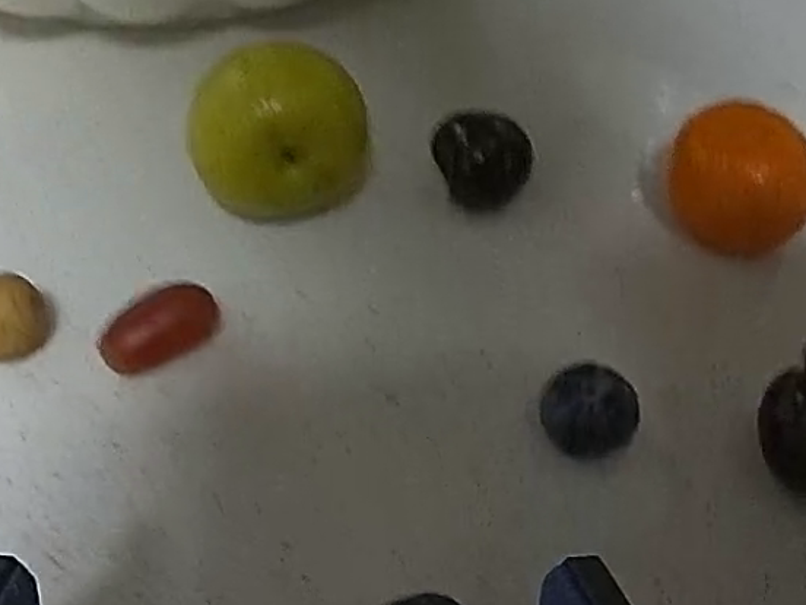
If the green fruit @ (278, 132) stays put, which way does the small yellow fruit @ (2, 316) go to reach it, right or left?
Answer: right
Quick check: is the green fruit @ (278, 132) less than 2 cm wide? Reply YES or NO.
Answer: NO
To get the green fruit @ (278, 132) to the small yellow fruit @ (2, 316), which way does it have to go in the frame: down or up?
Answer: down
